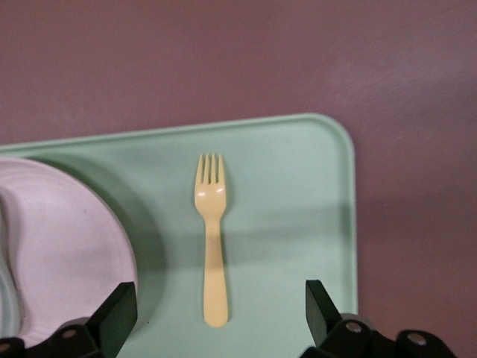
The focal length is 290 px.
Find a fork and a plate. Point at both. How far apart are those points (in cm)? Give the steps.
Fork: at (212, 238), depth ≈ 24.1 cm
Plate: at (59, 238), depth ≈ 25.7 cm
Offset in the image plane ≈ 13.9 cm
Depth offset = 25.7 − 24.1 = 1.6 cm
Straight-line distance = √(offset in the image plane² + depth offset²) = √(13.9² + 1.6²) = 14.0 cm
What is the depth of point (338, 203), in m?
0.231
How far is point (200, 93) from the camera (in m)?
0.226
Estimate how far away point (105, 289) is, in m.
0.263
